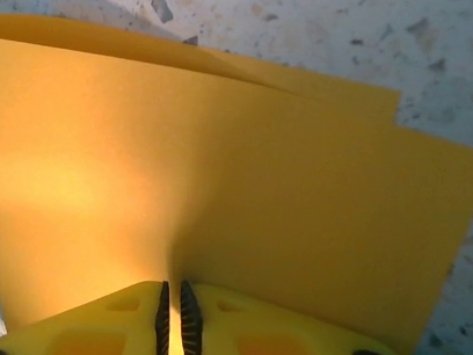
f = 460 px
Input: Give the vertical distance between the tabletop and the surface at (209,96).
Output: 0.0 cm
